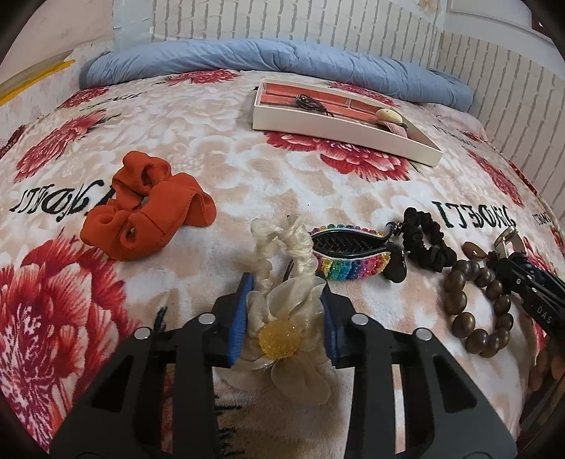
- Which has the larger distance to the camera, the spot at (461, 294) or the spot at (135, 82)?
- the spot at (135, 82)
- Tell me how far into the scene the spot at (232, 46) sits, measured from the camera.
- approx. 0.623 metres
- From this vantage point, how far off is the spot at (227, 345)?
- approx. 0.067 metres
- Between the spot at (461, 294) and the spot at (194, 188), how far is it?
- approx. 0.213 metres
